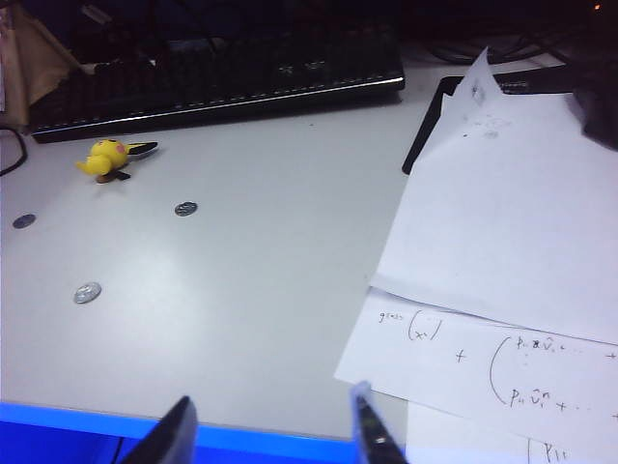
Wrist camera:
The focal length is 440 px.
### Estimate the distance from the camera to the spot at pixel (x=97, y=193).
41.5cm.

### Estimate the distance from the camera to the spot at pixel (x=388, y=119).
45.6cm.

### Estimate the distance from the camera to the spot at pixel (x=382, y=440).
8.2cm.

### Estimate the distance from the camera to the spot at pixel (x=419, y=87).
50.5cm.

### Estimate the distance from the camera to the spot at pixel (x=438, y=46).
57.9cm.

